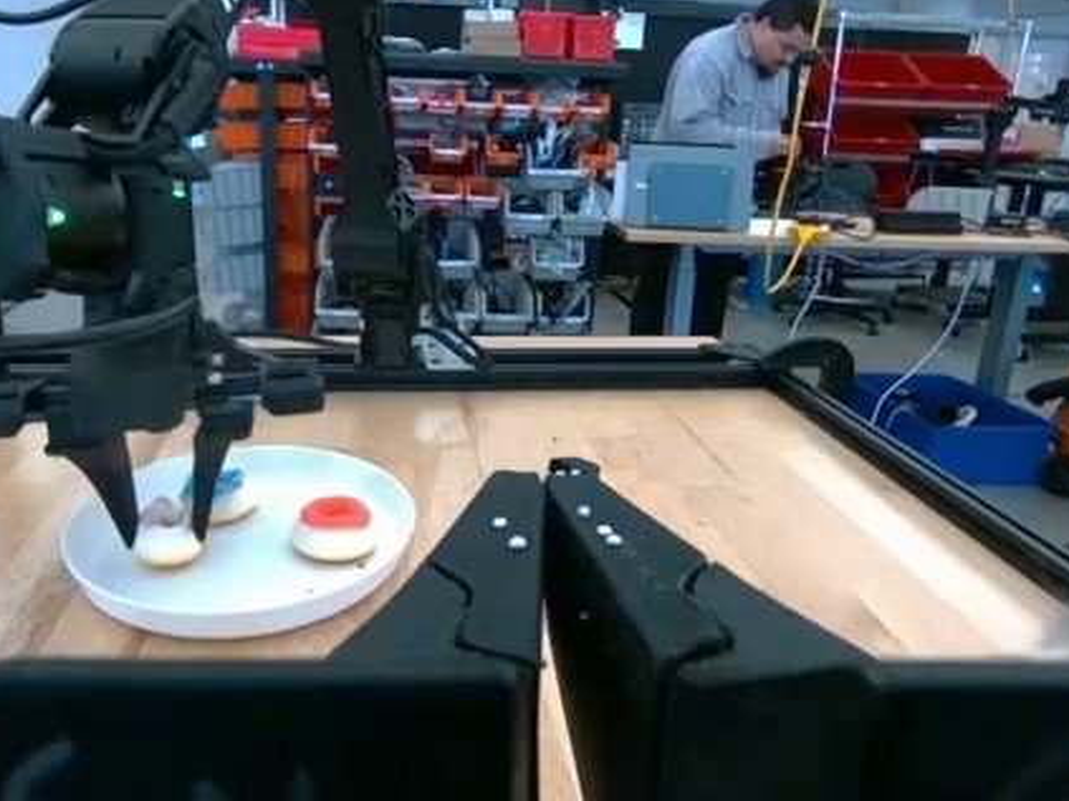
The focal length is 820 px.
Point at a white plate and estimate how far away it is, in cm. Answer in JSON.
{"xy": [256, 590], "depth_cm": 42.0}
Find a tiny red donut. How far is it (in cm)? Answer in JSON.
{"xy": [339, 511], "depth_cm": 46.8}
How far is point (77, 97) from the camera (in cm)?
38.2
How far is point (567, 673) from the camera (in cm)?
8.8
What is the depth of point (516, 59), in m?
2.39
